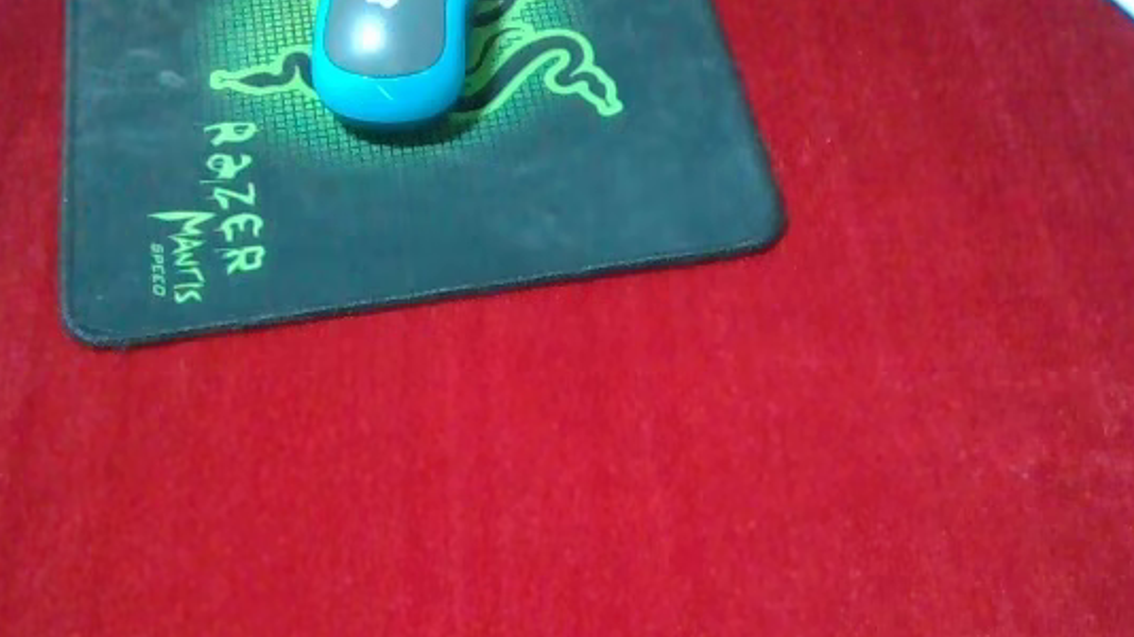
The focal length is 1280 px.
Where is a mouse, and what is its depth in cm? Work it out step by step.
Location: (393, 22)
Edges: (313, 45), (466, 45)
Apparent size = 466 − 313 = 153 px
Physical size ≈ 5.4 cm
Depth = focal length × physical size ÷ apparent size = 1280 × 5.4 ÷ 153 = 45.2 cm
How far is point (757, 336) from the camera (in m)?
0.429
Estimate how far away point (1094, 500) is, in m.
0.399
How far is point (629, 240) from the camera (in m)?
0.446
